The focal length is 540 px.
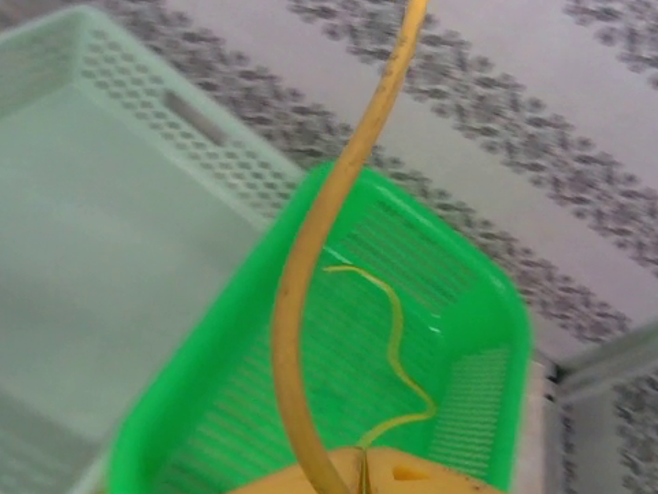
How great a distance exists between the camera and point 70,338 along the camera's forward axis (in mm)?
400

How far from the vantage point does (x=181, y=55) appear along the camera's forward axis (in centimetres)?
52.7

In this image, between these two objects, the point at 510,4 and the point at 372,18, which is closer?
the point at 510,4

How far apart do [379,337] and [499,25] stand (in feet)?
0.99

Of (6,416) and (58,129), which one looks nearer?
(6,416)

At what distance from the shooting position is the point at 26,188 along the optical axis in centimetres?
44.6

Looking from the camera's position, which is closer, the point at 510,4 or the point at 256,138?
the point at 510,4

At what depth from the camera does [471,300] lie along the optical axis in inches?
21.54

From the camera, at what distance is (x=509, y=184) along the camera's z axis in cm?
52.8

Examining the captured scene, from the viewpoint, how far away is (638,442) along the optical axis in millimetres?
562

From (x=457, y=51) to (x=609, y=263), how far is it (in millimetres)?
286

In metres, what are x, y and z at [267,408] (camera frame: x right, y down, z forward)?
(-0.050, 0.133, 0.442)

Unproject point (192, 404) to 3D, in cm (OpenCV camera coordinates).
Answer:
(-10.0, 11.6, 39.6)

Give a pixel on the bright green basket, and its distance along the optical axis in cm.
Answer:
[238, 416], 42.6 cm

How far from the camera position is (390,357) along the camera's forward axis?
528 mm

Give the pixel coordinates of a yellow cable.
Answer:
[308,241]

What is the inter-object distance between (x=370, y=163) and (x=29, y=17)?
357 mm

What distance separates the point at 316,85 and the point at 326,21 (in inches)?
2.43

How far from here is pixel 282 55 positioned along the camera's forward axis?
19.63 inches
